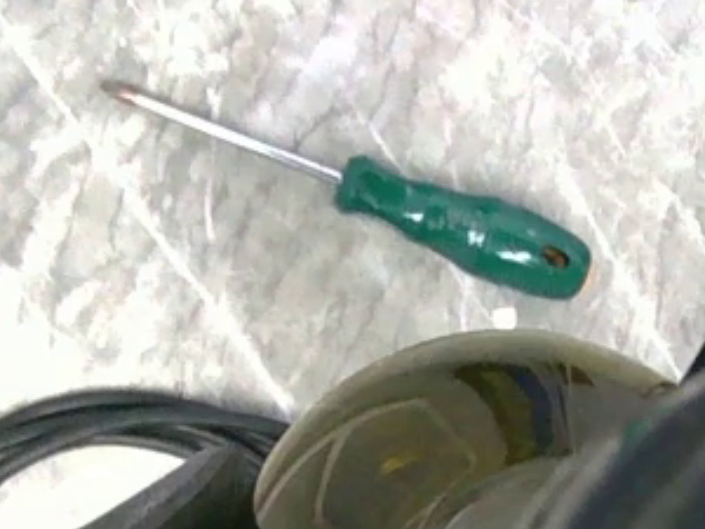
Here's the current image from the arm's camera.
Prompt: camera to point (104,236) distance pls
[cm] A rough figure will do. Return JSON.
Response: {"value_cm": 33}

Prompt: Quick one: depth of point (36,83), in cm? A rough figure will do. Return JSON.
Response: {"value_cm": 32}

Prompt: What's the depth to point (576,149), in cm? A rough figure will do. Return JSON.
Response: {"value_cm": 36}

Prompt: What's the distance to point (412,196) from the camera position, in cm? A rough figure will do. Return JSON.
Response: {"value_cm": 33}

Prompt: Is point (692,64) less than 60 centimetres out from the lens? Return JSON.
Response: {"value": true}

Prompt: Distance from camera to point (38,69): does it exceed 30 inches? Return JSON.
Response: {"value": false}

